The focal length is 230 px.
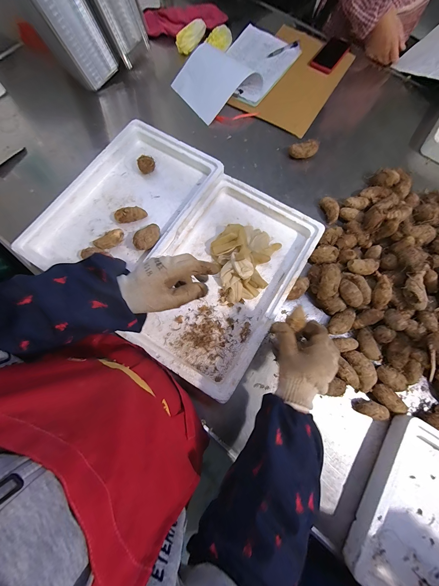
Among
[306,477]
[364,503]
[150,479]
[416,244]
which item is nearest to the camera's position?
[150,479]

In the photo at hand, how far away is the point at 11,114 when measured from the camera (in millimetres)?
653

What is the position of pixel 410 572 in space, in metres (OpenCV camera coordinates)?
(0.344, 0.502, 0.413)

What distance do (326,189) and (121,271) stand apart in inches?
23.42

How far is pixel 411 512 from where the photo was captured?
1.432 feet

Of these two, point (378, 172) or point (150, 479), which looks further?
point (378, 172)

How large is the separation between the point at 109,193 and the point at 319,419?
2.417ft

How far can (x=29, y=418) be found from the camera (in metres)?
0.18

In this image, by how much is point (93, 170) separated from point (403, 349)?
2.754 ft

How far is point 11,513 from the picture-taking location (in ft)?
0.42

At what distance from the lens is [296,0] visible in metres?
1.06

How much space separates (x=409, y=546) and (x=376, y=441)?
0.550 ft

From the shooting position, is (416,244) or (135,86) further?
(135,86)

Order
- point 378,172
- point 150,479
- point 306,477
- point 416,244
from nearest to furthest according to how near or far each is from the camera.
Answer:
point 150,479, point 306,477, point 416,244, point 378,172

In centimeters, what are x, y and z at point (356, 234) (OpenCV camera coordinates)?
(33.6, -14.2, 56.2)

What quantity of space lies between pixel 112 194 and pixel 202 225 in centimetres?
24.9

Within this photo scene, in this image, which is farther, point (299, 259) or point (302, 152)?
point (302, 152)

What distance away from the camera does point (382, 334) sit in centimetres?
49.7

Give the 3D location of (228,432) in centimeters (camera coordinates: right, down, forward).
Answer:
(2.0, 31.1, 51.2)

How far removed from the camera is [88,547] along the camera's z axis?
15.0 cm

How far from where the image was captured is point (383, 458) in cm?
45.7

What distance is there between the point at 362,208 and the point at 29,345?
741mm

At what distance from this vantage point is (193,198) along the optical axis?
22.68 inches
